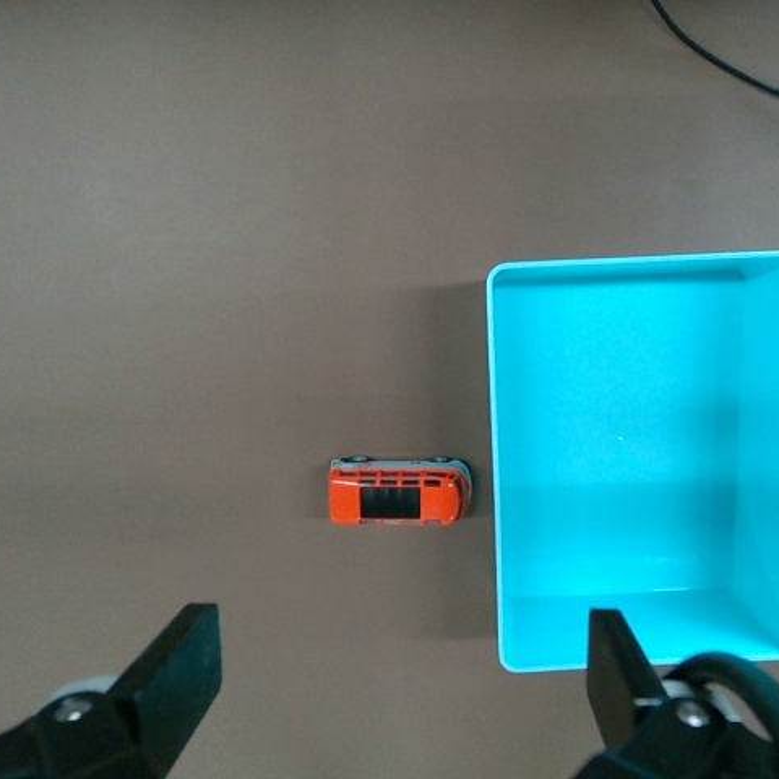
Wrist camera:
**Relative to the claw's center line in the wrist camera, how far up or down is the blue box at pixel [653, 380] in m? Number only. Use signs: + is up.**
0.024

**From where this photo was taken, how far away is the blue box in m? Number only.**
0.557

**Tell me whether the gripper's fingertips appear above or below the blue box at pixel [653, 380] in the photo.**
below

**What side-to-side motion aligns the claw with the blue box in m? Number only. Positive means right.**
0.195

